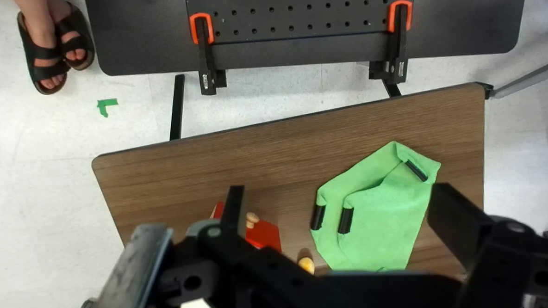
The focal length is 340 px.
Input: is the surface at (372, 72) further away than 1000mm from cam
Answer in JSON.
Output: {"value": false}
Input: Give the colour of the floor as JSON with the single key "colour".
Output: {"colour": "white"}
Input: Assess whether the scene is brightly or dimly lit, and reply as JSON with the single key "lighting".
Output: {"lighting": "bright"}
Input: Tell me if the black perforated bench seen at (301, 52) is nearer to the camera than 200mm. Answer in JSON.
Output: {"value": false}
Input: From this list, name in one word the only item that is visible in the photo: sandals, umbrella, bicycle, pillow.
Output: Sandals
